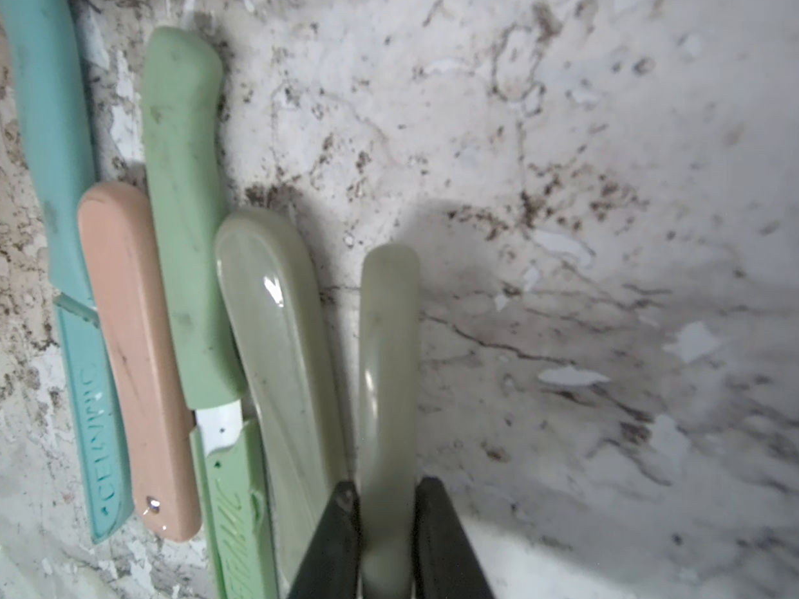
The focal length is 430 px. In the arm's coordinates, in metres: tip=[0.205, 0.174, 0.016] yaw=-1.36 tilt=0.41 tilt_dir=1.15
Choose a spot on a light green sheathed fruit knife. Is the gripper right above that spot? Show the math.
Light green sheathed fruit knife: at (267, 280)
Spot straight below the gripper: (377, 508)
Offset right in the image ≈ -0.027 m
Offset up in the image ≈ 0.046 m
Image right, in the arm's axes = (cos(yaw), sin(yaw)) = (cos(-1.36), sin(-1.36)) = (0.209, -0.978)
Image up, in the arm's axes = (-sin(yaw), cos(yaw)) = (0.978, 0.209)
Move = offset right × image right + offset up × image up = -0.027 × (0.209, -0.978) + 0.046 × (0.978, 0.209) = (0.039, 0.036) m
Target = tip + move = (0.205, 0.174) + (0.039, 0.036) = (0.244, 0.210) m
Distance to move = √(0.039² + 0.036²) = 0.053 m
Lined up (within 0.02 m)? 0.053 ≥ 0.02, so no
